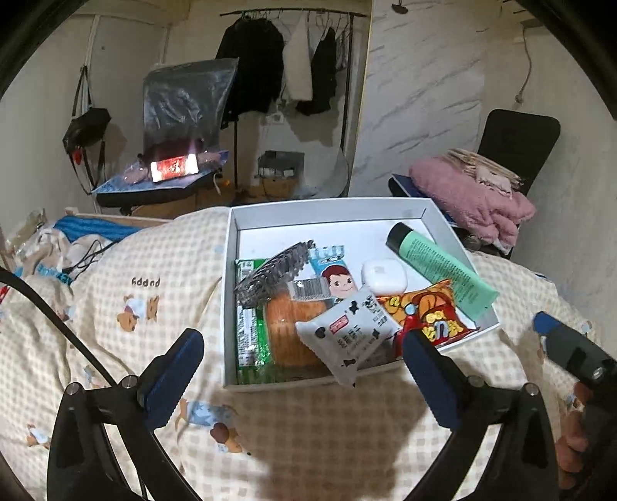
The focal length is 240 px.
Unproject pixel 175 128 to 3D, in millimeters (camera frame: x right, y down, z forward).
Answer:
(-564, -590, 814)

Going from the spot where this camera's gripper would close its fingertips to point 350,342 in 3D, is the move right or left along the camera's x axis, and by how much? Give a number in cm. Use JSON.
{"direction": "right", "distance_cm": 3.3}

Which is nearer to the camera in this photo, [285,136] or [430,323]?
[430,323]

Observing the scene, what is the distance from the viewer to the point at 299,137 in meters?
1.48

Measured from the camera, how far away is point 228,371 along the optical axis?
16.1 cm

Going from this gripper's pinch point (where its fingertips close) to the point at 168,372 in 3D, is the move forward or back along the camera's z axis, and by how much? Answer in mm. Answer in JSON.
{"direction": "back", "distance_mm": 58}

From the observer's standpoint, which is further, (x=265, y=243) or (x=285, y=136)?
(x=285, y=136)

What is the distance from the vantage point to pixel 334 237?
10.99 inches

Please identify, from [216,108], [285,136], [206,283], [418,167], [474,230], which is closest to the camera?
[206,283]

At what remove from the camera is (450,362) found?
7.8 cm

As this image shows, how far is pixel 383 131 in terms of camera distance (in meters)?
0.97

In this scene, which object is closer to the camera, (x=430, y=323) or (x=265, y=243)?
(x=430, y=323)

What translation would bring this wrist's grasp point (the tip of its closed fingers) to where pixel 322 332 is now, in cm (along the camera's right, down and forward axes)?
(1.3, 1.1, 2.0)

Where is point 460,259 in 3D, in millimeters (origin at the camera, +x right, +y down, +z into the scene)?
(186, -3, 235)

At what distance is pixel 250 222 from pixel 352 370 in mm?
201

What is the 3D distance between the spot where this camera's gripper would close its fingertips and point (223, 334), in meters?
0.08

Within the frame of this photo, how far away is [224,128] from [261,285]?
1.29m

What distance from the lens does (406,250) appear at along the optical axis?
0.25 meters

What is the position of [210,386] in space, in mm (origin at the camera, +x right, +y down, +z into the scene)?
(-81, 109, 176)

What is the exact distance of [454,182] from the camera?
0.55 meters

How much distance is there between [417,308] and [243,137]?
1.69m

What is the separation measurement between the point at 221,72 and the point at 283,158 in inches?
27.52

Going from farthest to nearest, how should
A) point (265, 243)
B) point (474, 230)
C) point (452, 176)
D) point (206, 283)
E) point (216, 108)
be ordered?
1. point (216, 108)
2. point (452, 176)
3. point (474, 230)
4. point (265, 243)
5. point (206, 283)

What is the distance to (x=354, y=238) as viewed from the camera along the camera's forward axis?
0.28m

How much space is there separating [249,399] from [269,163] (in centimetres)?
138.2

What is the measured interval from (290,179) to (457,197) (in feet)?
3.48

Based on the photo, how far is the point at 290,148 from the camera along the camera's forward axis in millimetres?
1533
